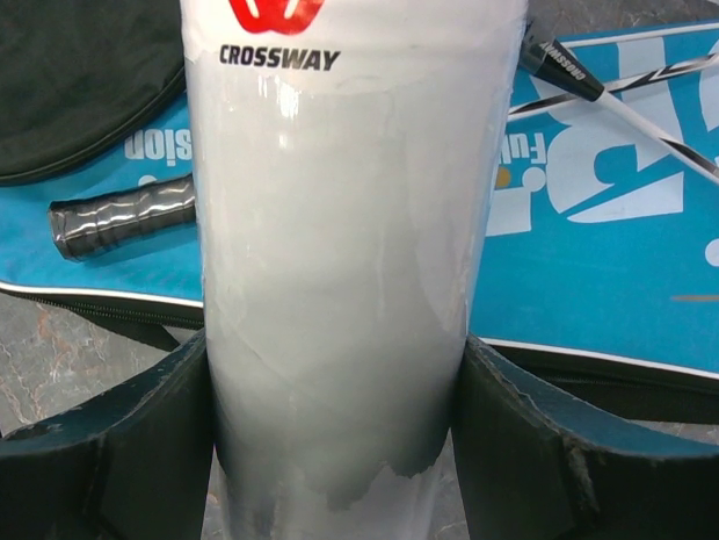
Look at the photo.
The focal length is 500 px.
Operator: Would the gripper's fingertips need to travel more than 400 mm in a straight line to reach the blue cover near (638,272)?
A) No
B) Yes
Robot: A
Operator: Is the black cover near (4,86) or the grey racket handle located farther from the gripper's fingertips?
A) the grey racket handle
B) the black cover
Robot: B
